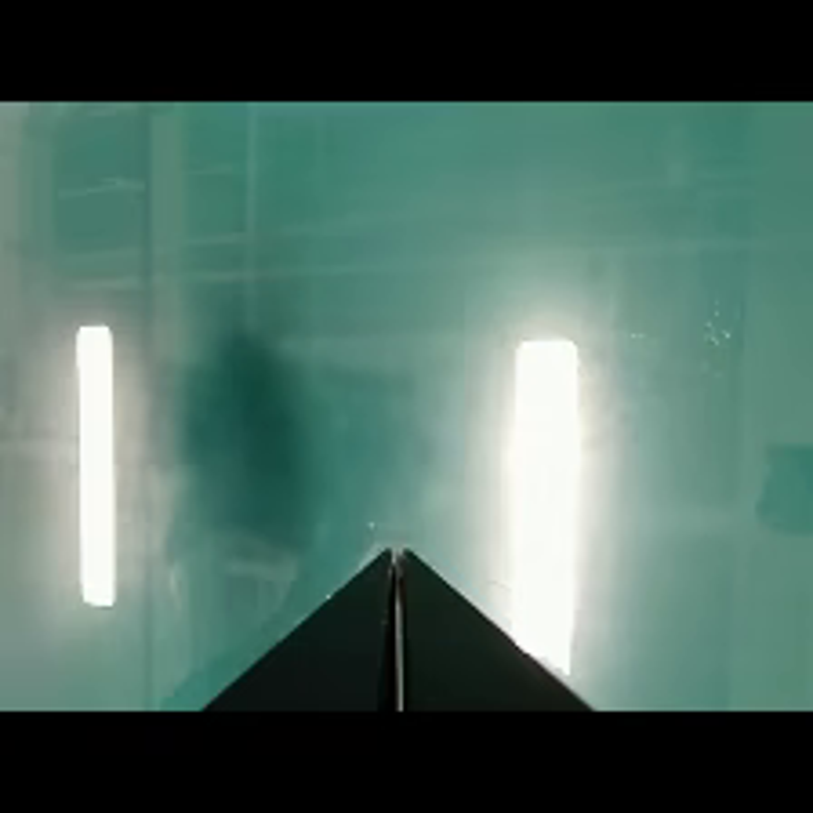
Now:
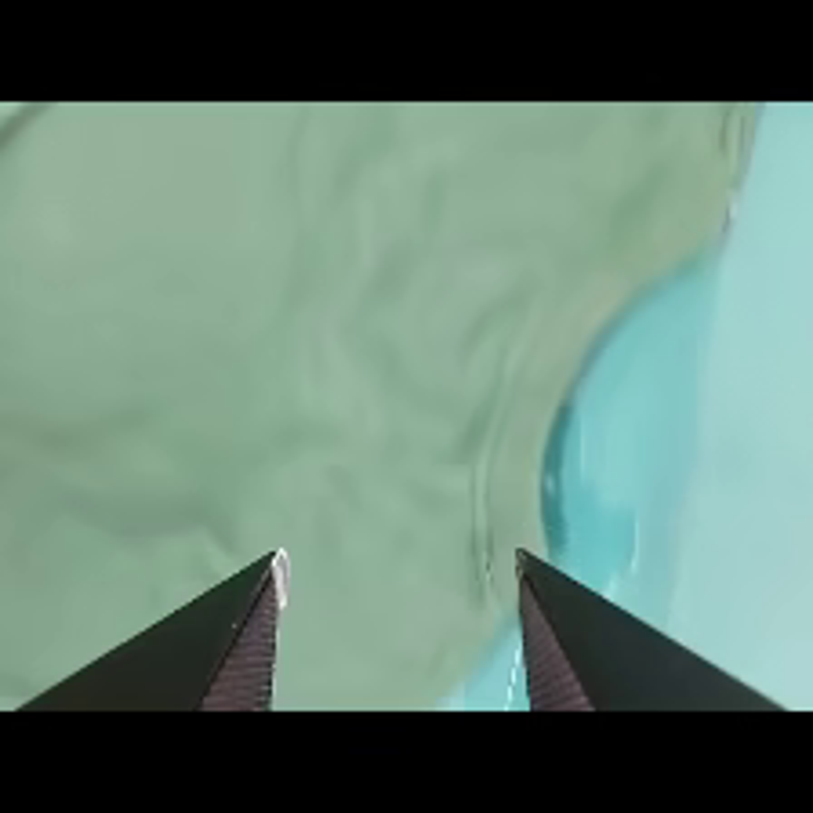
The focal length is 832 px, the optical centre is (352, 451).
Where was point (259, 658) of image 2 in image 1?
on the gripper
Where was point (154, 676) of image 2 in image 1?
on the gripper
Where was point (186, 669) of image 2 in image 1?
on the gripper
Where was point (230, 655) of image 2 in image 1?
on the gripper
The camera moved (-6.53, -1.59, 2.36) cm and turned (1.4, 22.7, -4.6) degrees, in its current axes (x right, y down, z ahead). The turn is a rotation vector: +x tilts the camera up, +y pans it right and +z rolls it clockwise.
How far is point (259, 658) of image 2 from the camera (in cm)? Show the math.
Match in image 1: it moves with the camera, so can't triangulate
Depth ≈ 14.9 cm
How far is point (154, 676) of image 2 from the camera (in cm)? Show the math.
Match in image 1: it moves with the camera, so can't triangulate
Depth ≈ 11.3 cm
